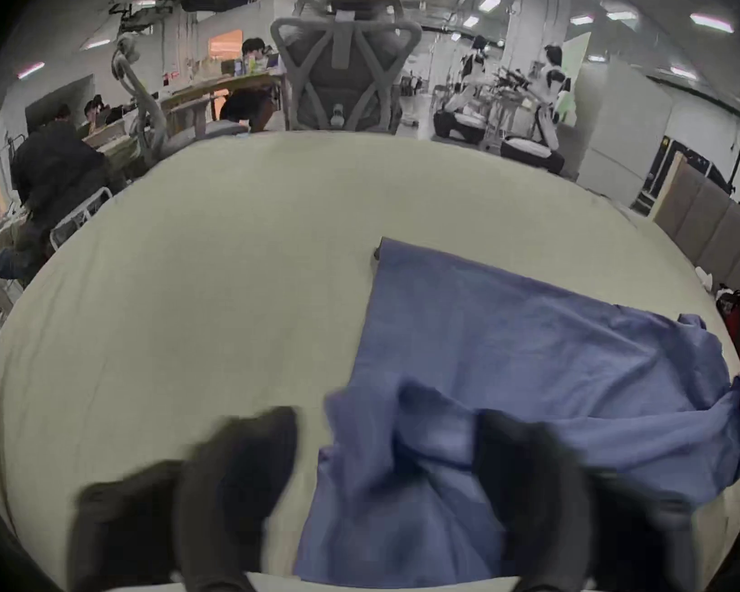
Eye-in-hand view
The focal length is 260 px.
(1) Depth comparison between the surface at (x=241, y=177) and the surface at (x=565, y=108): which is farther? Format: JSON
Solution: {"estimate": "surface at (x=565, y=108)"}
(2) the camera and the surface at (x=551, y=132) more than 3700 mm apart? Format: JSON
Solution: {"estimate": false}
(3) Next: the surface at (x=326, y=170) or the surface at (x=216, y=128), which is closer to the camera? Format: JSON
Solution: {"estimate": "surface at (x=326, y=170)"}
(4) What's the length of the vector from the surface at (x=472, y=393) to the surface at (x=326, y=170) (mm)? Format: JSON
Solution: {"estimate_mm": 465}
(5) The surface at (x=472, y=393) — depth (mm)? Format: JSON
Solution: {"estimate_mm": 176}
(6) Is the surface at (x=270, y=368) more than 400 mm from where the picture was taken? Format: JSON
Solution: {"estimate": false}
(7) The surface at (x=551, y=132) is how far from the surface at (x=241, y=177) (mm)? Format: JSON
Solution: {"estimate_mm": 3030}
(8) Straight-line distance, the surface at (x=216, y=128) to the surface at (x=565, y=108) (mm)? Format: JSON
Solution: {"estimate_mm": 3517}
